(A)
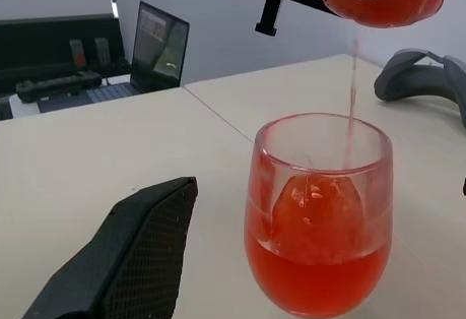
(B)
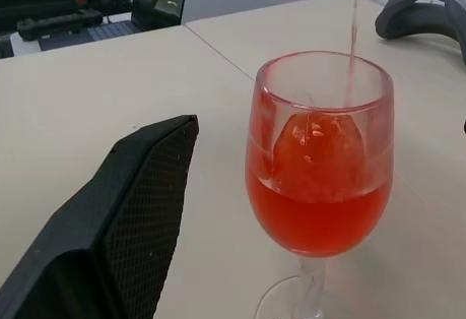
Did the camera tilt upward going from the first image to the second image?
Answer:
no
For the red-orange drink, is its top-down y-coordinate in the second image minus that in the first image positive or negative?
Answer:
negative
